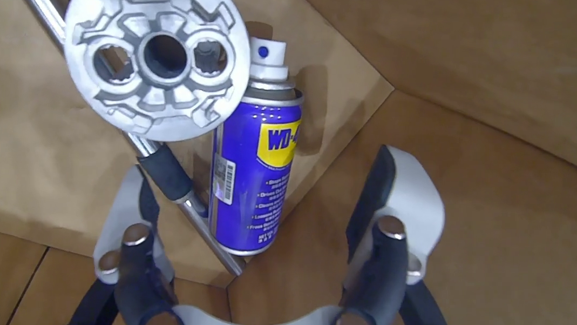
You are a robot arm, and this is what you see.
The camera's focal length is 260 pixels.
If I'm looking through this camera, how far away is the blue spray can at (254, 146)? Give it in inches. 4.9 in
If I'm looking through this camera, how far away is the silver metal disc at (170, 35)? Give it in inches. 3.3 in
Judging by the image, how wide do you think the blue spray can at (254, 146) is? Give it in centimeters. 4.2 cm
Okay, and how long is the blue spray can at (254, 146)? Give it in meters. 0.117 m
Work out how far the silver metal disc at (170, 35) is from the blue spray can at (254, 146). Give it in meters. 0.060 m
